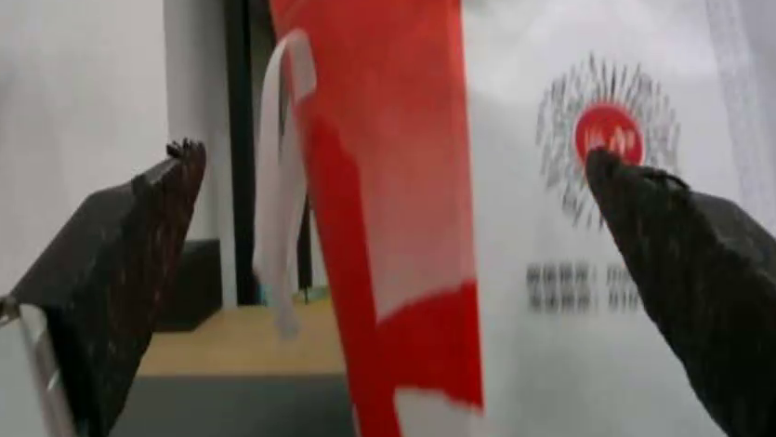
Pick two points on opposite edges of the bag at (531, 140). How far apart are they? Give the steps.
Physical size ≈ 19.8 cm
Opposite edges: (262, 124), (772, 155)
Apparent size = √((772 - 262)² + (155 - 124)²) = 511 px
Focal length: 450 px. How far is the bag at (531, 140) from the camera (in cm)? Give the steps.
Distance = focal length × physical size / apparent size = 450 × 19.8 / 511 = 17.4 cm
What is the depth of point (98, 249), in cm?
8.0
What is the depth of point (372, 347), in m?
0.186
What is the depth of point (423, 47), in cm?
17.2
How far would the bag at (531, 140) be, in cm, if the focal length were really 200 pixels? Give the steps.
Distance = focal length × physical size / apparent size = 200 × 19.8 / 511 = 7.7 cm
